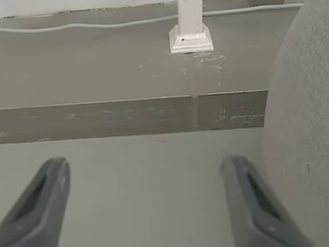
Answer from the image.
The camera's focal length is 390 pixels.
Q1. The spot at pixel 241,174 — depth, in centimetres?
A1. approx. 9.6 centimetres

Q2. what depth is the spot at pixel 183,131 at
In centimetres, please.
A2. approx. 62.9 centimetres

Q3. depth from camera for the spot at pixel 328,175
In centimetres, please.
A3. approx. 25.3 centimetres

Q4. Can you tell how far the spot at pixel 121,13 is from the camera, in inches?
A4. approx. 32.3 inches

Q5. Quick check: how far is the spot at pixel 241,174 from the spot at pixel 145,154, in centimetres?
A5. approx. 50.7 centimetres

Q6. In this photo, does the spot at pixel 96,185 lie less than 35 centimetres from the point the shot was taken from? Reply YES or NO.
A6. NO

